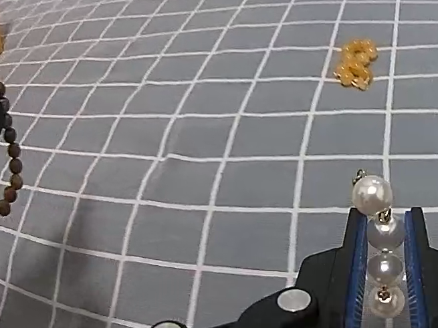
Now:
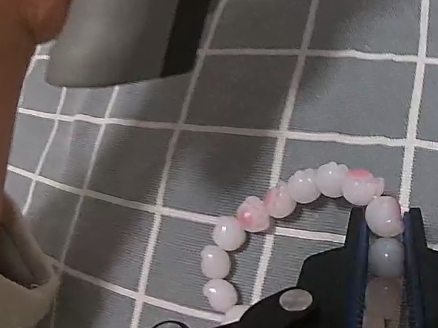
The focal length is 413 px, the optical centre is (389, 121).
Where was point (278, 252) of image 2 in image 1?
out of view
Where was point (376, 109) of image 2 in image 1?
hidden
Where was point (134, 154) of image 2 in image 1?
out of view
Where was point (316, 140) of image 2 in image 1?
out of view
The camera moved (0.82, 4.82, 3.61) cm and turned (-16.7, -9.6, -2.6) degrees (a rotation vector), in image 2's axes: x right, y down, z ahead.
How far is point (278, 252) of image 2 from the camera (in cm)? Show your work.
Same point in image 1: out of view, so can't triangulate
Estimated depth ≈ 14.0 cm
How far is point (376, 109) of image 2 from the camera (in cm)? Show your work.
Same point in image 1: hidden, so can't triangulate
Estimated depth ≈ 16.0 cm
